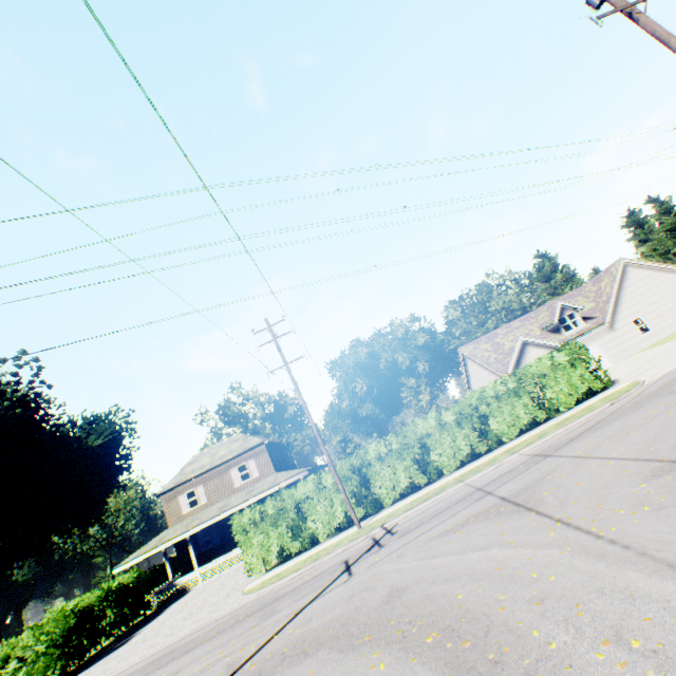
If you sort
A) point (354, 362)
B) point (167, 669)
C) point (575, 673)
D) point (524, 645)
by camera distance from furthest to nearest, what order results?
point (354, 362) → point (167, 669) → point (524, 645) → point (575, 673)

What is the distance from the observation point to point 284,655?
748cm

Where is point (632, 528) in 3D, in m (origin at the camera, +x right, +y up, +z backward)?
(4.85, -3.15, -5.58)

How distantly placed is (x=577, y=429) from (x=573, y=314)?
70.4 feet

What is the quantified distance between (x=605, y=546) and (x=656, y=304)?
1374 inches

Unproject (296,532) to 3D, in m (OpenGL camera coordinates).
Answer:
(-2.12, -9.91, -17.19)

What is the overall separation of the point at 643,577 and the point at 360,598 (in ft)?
20.3

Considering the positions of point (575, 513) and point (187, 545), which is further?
point (187, 545)

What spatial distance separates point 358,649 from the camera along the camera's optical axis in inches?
245

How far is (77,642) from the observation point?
1838 centimetres

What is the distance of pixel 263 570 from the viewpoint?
18.5m

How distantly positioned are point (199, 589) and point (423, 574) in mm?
23138

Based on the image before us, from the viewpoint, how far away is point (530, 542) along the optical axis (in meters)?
6.82

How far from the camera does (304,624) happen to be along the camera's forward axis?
8.55 metres

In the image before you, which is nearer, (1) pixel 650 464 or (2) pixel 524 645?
(2) pixel 524 645

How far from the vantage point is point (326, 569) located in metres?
12.4

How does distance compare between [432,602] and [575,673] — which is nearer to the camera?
[575,673]

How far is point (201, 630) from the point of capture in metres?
13.0

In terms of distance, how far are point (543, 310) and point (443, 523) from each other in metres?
31.8

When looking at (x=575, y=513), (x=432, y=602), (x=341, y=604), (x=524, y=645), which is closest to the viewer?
(x=524, y=645)

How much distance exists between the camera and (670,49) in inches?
300

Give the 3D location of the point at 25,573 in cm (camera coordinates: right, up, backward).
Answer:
(-6978, -5254, -7556)

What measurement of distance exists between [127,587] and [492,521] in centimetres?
2619
